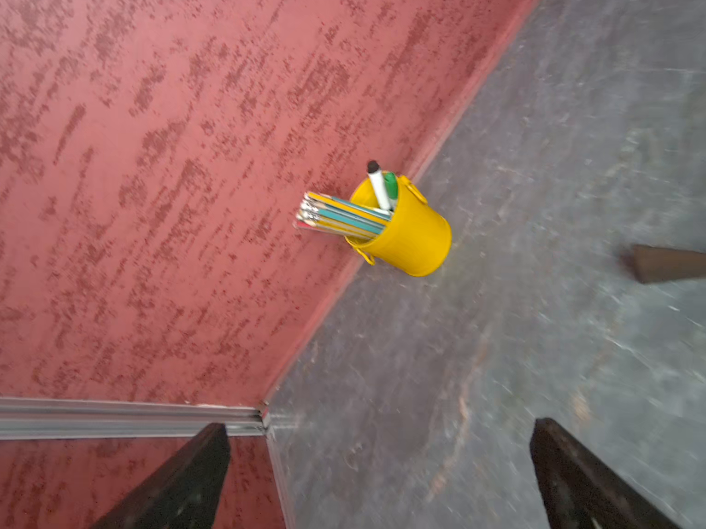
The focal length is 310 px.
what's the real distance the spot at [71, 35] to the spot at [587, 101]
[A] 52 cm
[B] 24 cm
[A] 52 cm
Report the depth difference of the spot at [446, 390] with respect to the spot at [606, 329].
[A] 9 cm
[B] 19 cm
[A] 9 cm
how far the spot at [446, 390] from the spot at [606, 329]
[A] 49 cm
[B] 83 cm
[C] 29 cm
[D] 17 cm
[D] 17 cm
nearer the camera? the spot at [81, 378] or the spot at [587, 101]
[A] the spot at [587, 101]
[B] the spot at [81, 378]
[A] the spot at [587, 101]
